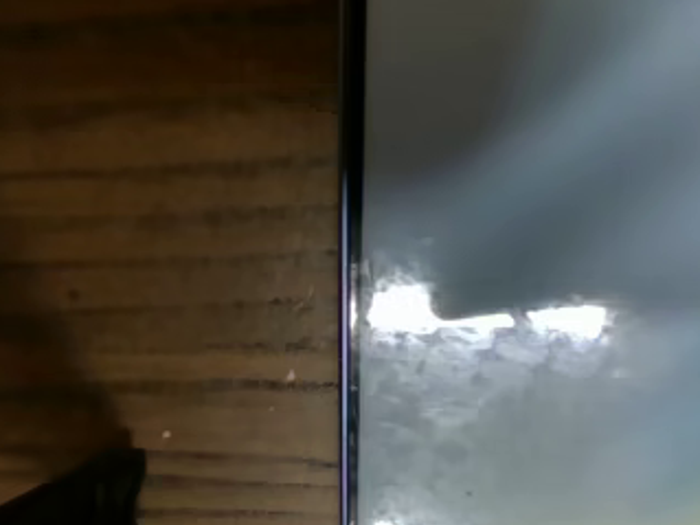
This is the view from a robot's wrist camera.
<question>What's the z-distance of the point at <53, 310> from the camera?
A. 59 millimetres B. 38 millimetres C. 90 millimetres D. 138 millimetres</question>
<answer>C</answer>
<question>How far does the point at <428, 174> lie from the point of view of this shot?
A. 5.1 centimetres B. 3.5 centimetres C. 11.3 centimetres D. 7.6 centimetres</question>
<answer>D</answer>
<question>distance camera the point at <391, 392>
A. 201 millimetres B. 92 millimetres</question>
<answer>B</answer>
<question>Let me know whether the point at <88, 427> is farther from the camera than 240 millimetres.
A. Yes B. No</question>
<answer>B</answer>
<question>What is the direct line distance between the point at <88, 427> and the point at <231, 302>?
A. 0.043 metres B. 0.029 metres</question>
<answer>B</answer>
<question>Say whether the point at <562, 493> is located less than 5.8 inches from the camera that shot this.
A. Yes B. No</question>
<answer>A</answer>
